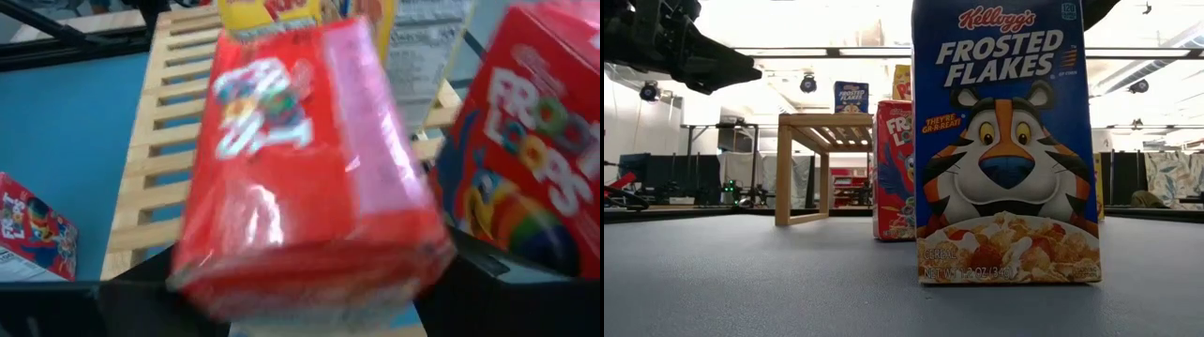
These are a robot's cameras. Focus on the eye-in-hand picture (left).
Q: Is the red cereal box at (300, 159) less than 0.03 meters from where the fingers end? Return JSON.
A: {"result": false}
